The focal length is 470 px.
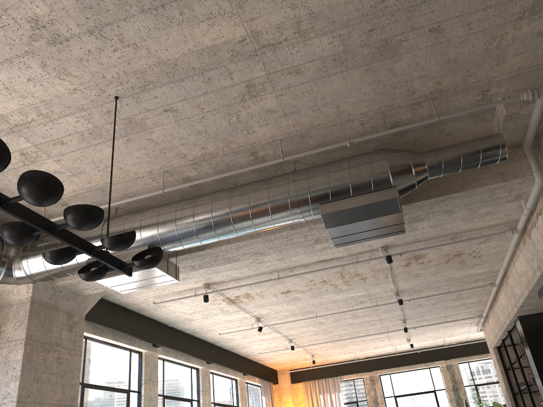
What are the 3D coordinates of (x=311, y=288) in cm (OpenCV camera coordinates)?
(63, 135, 750)

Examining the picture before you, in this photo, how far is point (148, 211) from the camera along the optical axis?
14.7ft

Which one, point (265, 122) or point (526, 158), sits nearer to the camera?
point (265, 122)

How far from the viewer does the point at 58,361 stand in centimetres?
521

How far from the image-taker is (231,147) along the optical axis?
4.14 m

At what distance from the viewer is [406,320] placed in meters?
10.3

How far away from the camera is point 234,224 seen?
13.8 feet

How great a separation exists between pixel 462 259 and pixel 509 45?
430cm

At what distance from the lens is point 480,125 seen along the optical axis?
425cm

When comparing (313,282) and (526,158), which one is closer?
(526,158)

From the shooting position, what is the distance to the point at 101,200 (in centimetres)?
470

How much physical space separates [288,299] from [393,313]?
2851 mm

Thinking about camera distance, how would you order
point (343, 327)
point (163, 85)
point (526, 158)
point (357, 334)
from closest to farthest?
point (163, 85) < point (526, 158) < point (343, 327) < point (357, 334)

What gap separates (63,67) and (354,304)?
6.87 m

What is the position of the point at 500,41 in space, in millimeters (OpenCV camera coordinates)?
(1631, -1156, 3344)

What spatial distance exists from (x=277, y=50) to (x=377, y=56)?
28.9 inches

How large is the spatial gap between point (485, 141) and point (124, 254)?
3.33 m

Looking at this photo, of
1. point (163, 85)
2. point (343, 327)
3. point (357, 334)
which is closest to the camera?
point (163, 85)

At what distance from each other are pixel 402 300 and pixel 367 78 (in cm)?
552

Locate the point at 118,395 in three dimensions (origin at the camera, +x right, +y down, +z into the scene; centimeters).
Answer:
(-232, 292, 714)

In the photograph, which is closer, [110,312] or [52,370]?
[52,370]

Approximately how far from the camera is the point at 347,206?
393 cm

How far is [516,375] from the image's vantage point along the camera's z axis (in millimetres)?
10441
